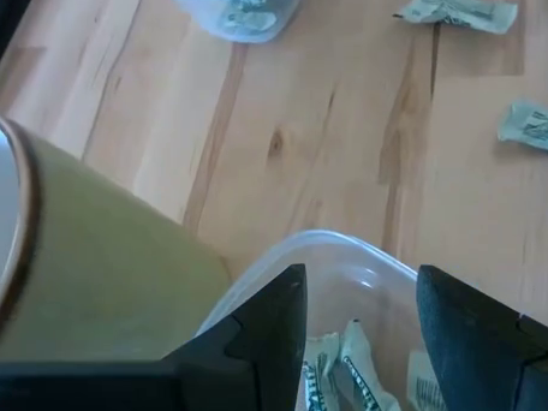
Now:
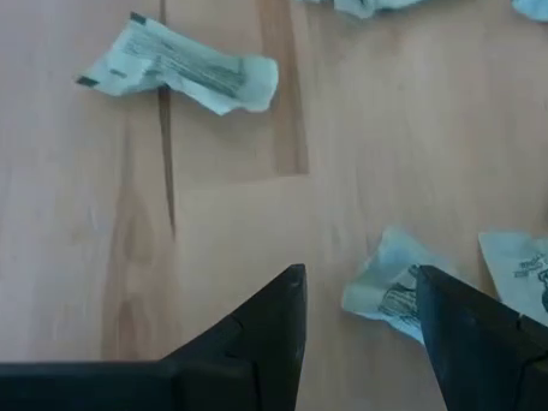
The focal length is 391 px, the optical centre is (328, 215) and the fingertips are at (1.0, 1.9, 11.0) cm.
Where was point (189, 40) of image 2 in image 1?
out of view
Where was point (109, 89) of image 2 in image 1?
[412, 19]
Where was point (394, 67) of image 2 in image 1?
out of view
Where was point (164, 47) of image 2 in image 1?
out of view
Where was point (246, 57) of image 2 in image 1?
[497, 3]
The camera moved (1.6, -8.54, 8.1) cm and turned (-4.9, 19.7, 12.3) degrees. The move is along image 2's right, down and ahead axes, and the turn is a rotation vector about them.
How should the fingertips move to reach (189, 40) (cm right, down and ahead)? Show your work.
In image 1: out of view, so can't triangulate
Depth by eye ≈ 12.3 cm
Right of the camera = (x − centre x) × depth / focal length = (189 − 328) × 12.3 / 391 = -4.4 cm
Down from the camera = (y − centre y) × depth / focal length = (40 − 215) × 12.3 / 391 = -5.5 cm
From the fingertips = (right, down, depth) − fingertips = (-4.4, -5.5, 12.3) − (1.0, 1.9, 11.0) = (-5.4, -7.4, 1.3) cm
Is that point where the fingertips would close? no
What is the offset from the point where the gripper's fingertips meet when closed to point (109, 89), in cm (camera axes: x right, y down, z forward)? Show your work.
In image 1: (412, 19)
Lens distortion: small
With the camera's turn undone = (412, 19) rotated by (4.9, -19.7, -12.3) degrees = (228, -25)
Disparity in x = 228 − 109 = 119 px
Pixels from centre = 228 − 328 = -100 px
Depth = (focal length × move right − pixels from centre × move ahead) / disparity = (391 × 1.6 − (-100) × 8.1) / 119 = (625.6 − (-810)) / 119 = 1435.6 / 119 = 12.1 cm
Right of the camera = (x − centre x) × depth / focal length = (109 − 328) × 12.1 / 391 = -6.8 cm
Down from the camera = (y − centre y) × depth / focal length = (89 − 215) × 12.1 / 391 = -3.9 cm
From the fingertips = (right, down, depth) − fingertips = (-6.8, -3.9, 12.1) − (1.0, 1.9, 11.0) = (-7.8, -5.8, 1.1) cm
Is that point where the fingertips would close? no
